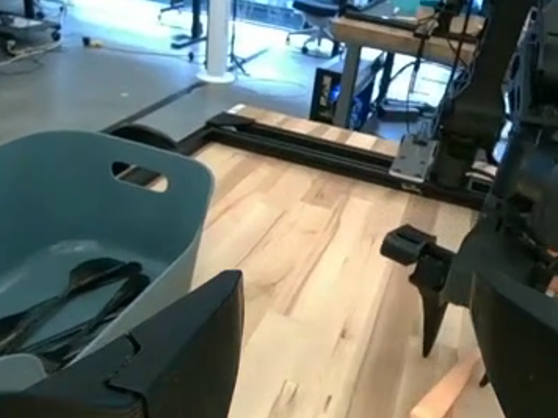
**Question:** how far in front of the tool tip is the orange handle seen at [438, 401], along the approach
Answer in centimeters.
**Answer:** About 21.9 cm along the axis.

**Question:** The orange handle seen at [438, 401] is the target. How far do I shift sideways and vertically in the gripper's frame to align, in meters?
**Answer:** You'd move 0.086 m right and 0.221 m down.

